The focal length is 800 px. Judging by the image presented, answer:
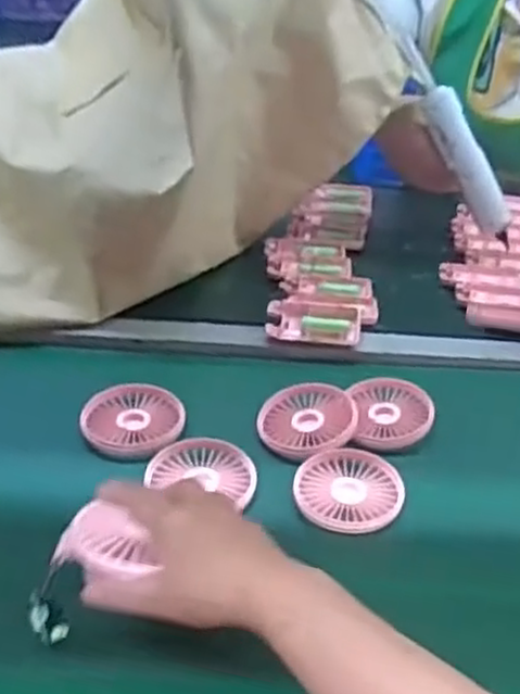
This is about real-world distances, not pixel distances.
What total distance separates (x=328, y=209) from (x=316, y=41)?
253 millimetres

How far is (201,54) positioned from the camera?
2.383 feet

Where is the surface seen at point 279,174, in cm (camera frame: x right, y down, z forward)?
(2.3, -19.4, 92.8)

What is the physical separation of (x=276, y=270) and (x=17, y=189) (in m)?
0.285

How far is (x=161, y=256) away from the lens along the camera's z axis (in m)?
0.804

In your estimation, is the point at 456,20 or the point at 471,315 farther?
the point at 456,20

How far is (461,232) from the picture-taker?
1.018 metres

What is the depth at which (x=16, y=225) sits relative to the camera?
0.835 metres

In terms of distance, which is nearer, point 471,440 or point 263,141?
point 471,440

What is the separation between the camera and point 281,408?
73.0 centimetres

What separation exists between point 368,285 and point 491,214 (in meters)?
0.169

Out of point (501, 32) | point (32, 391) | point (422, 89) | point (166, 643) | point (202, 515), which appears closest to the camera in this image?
point (202, 515)

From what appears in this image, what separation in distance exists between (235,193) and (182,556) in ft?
1.814

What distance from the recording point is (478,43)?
1.086 metres

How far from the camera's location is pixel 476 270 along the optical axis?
945 mm

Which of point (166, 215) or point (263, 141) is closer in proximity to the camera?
point (166, 215)

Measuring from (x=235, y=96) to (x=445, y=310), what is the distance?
1.050ft

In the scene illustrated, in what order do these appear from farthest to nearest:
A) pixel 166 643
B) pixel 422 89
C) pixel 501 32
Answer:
1. pixel 501 32
2. pixel 422 89
3. pixel 166 643

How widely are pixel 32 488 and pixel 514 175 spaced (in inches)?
30.38

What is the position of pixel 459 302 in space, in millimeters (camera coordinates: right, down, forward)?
(223, -50, 891)

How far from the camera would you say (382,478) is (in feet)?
2.152

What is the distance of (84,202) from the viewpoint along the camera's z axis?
79.9 cm

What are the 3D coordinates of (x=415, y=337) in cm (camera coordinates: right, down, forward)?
(16.9, -1.0, 86.6)
